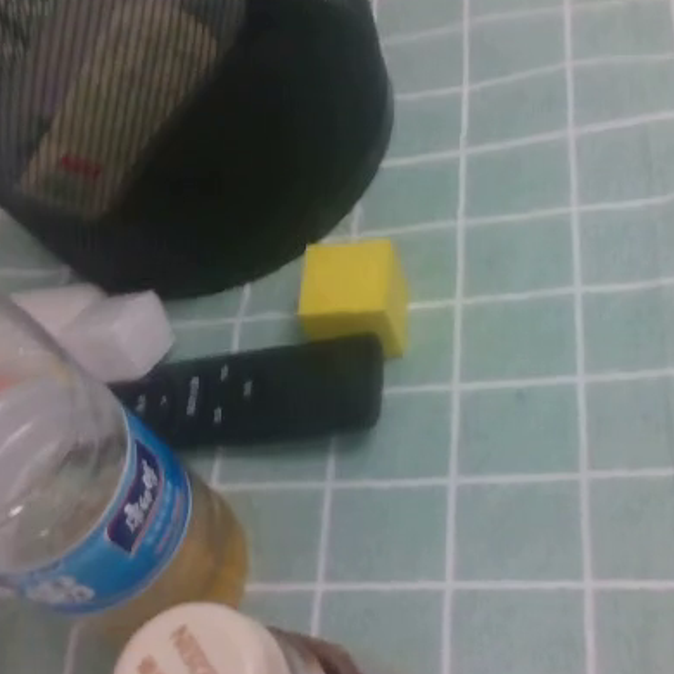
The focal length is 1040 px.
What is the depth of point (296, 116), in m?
0.451
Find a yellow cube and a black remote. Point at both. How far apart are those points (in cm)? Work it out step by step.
Yellow cube: pixel (353, 292), depth ≈ 42.2 cm
Black remote: pixel (254, 394), depth ≈ 43.3 cm
Offset across the image ≈ 5.8 cm
Depth offset = 43.3 - 42.2 = 1.1 cm
Total distance = √(offset across the image² + depth offset²) = √(5.8² + 1.1²) = 5.9 cm
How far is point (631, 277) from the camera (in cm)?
43.4
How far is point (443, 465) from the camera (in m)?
0.414
